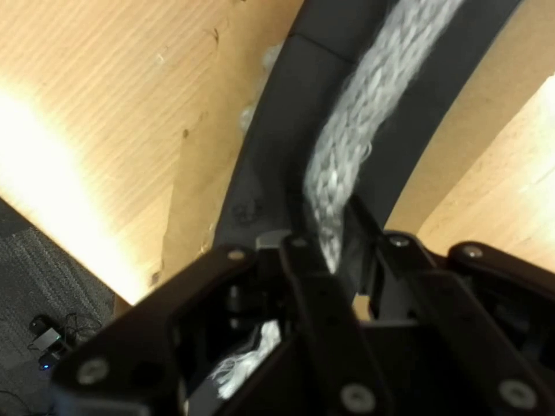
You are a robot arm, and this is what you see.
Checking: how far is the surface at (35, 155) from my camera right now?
8.6 in.
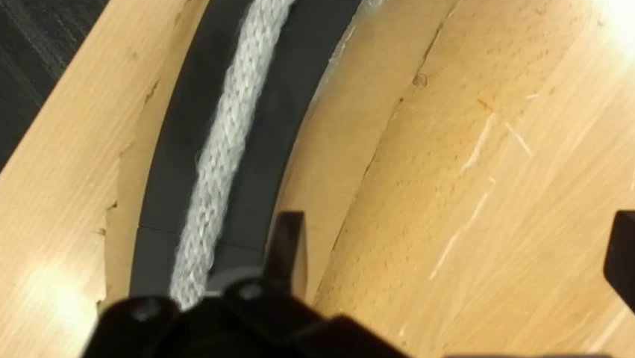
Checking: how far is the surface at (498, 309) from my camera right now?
13.8 in.
